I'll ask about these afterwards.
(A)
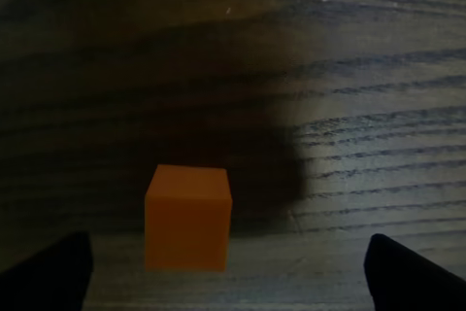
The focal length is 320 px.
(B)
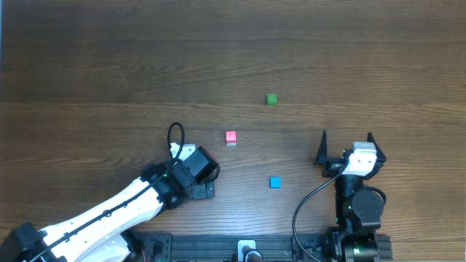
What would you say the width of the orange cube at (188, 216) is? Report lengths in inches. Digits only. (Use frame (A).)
1.0
